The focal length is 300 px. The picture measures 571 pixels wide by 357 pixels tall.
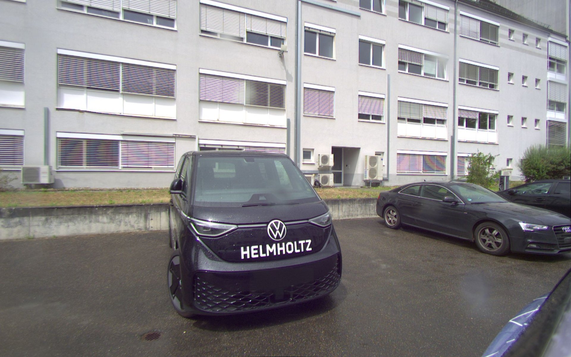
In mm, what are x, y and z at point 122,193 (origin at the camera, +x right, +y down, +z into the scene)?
(-5565, 616, 10289)

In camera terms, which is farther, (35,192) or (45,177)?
(45,177)

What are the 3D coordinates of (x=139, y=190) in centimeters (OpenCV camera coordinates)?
(-538, 56, 1114)

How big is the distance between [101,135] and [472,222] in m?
12.8

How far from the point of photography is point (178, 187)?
402 cm

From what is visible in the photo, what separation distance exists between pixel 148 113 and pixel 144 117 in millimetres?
341

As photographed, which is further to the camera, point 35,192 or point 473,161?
point 473,161

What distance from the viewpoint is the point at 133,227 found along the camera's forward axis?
7363 millimetres

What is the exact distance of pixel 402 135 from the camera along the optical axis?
1771cm

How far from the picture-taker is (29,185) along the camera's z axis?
10.9 metres

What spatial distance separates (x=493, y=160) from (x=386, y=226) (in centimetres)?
1317

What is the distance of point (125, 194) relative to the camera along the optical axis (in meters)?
10.1

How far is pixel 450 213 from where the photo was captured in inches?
263

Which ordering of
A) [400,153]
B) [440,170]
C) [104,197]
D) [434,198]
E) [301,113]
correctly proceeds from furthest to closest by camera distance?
[440,170]
[400,153]
[301,113]
[104,197]
[434,198]

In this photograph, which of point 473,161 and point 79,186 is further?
point 473,161

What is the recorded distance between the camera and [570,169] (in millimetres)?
16270

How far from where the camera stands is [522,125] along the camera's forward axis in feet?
72.5

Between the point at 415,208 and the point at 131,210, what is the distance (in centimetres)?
719

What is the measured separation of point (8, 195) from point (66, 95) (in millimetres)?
4468

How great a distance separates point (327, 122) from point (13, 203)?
42.1 feet

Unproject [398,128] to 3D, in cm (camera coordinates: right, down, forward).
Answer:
(705, -272, 1779)

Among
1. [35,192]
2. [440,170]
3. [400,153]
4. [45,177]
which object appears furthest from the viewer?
[440,170]

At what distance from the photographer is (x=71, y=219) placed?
271 inches
